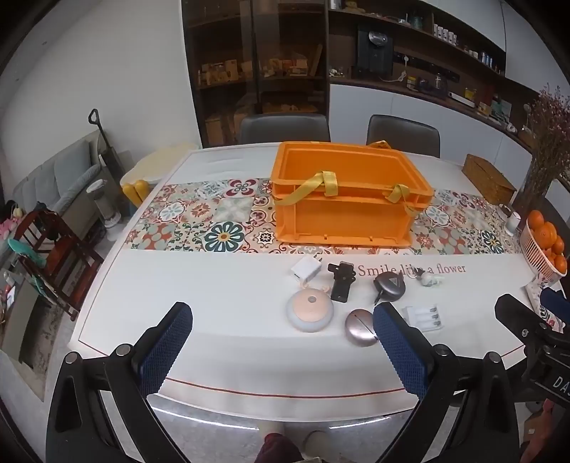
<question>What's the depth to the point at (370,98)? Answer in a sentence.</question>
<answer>The camera's distance to the point at (370,98) comes out to 100.9 cm.</answer>
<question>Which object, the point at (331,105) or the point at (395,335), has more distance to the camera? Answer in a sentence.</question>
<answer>Checking the point at (331,105) against the point at (395,335), the farther from the camera turns out to be the point at (331,105).</answer>
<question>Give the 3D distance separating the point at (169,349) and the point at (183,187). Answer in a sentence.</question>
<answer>Measured in 3D, the distance from the point at (169,349) to the point at (183,187) is 65.6 cm.</answer>
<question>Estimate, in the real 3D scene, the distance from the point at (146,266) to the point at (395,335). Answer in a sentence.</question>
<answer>The distance from the point at (146,266) to the point at (395,335) is 48.4 cm.</answer>
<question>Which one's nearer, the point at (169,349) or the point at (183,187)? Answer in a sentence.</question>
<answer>Of the two, the point at (169,349) and the point at (183,187), the one nearest the camera is the point at (169,349).</answer>
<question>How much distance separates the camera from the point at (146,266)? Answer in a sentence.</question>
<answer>Seen from the camera, the point at (146,266) lies at a depth of 41.6 cm.</answer>
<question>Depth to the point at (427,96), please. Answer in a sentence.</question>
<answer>The z-distance from the camera to the point at (427,96) is 94.6 cm.</answer>
